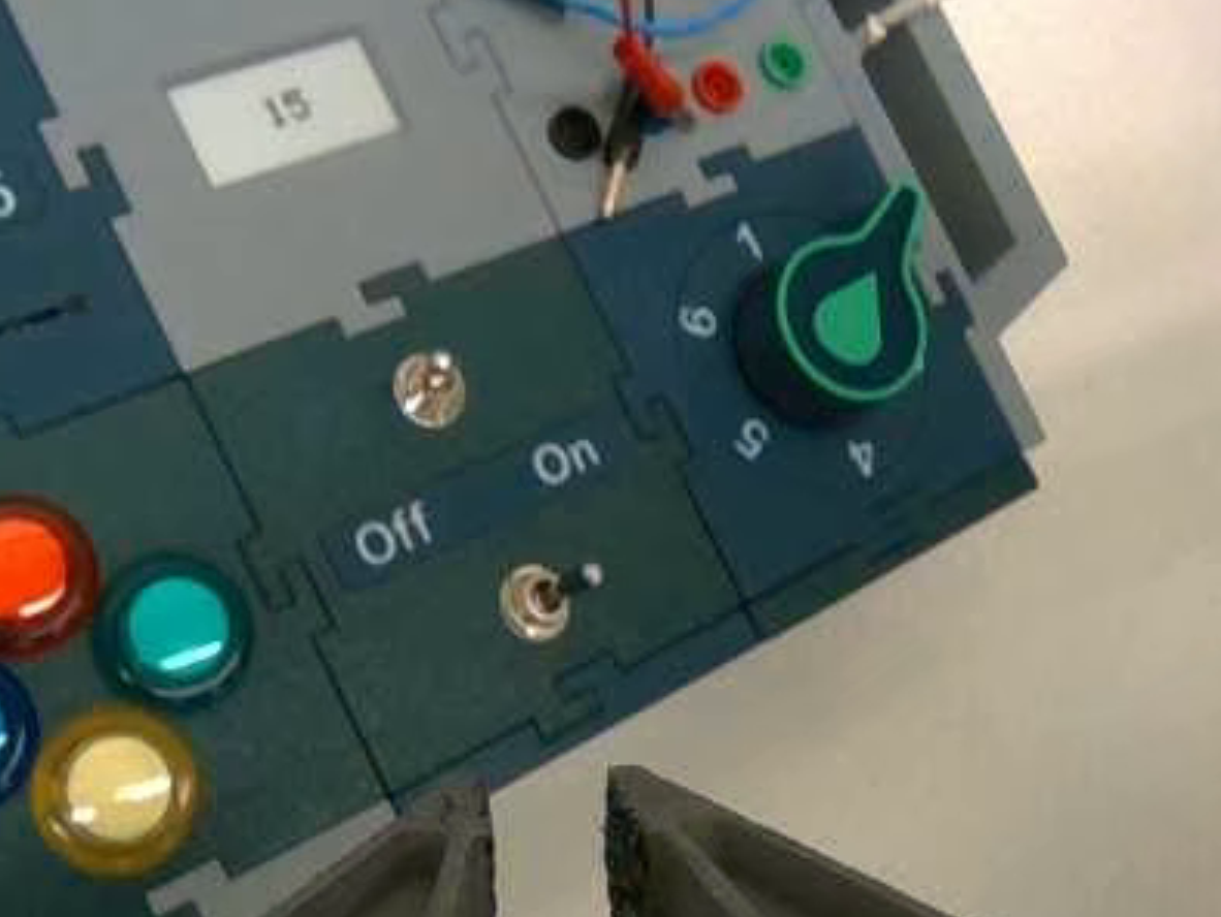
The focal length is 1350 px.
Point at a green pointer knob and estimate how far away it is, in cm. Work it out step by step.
Location: (835, 323)
Endpoints: (750, 385), (914, 279)
Size in the image = √((914 − 750)² + (385 − 279)²) = 195 px
Physical size ≈ 4.9 cm
Depth = focal length × physical size ÷ size in the image = 1350 × 4.9 ÷ 195 = 33.9 cm
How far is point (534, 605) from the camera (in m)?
0.303
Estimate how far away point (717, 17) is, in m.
0.347
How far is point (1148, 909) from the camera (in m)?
0.453
